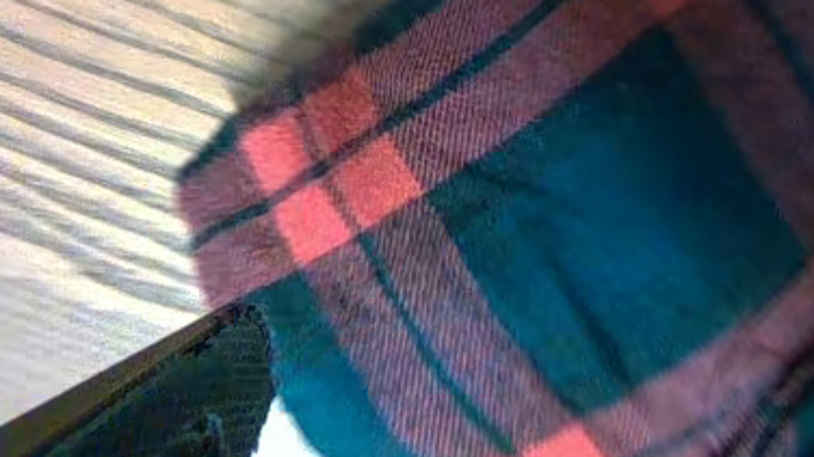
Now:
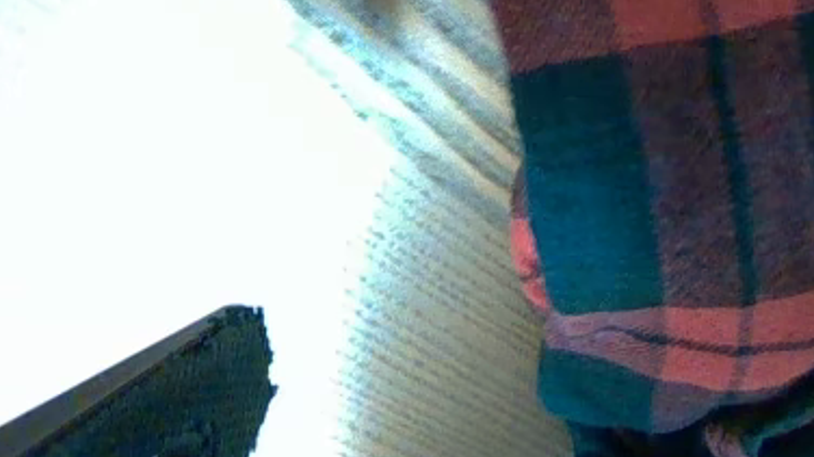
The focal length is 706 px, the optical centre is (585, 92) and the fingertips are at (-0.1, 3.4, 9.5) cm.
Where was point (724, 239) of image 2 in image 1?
[443, 402]
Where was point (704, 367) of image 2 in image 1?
out of view
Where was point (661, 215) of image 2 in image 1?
[378, 395]
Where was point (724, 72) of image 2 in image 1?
[379, 261]
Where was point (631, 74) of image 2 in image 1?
[312, 284]
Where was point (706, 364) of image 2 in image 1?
out of view
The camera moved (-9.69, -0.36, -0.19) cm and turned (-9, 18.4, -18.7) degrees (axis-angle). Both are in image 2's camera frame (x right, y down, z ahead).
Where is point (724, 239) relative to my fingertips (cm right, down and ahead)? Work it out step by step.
Same point in image 1: (443, 402)
Lens distortion: small
With the camera's turn undone = (443, 402) rotated by (9, -18.4, 18.7) degrees = (112, 208)
Shift in x = 112 - 724 = -612 px
Pixels from centre = 112 - 585 = -473 px
Depth = (focal length · move right - pixels from centre · move ahead) / shift = (706 · (-9.69) - (-473) · (-0.19)) / (-612) = (-6841.14 - 89.87) / (-612) = -6931.01 / (-612) = 11.3 cm
Right of the camera = (x - centre x) · depth / focal length = (724 - 585) · 11.3 / 706 = 2.2 cm
Down from the camera = (y - centre y) · depth / focal length = (239 - 92) · 11.3 / 706 = 2.4 cm
Offset = (right, down, depth) - fingertips = (2.2, 2.4, 11.3) - (-0.1, 3.4, 9.5) = (2.3, -1.0, 1.8) cm
Is that point where the fingertips would close? no
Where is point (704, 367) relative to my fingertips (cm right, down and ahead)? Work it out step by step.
Same point in image 1: out of view, so can't triangulate
Estimated depth ≈ 13.3 cm
Right of the camera = (x - centre x) · depth / focal length = (704 - 585) · 13.3 / 706 = 2.2 cm
Down from the camera = (y - centre y) · depth / focal length = (367 - 92) · 13.3 / 706 = 5.2 cm
Offset = (right, down, depth) - fingertips = (2.2, 5.2, 13.3) - (-0.1, 3.4, 9.5) = (2.3, 1.8, 3.8) cm
Is that point where the fingertips would close? no
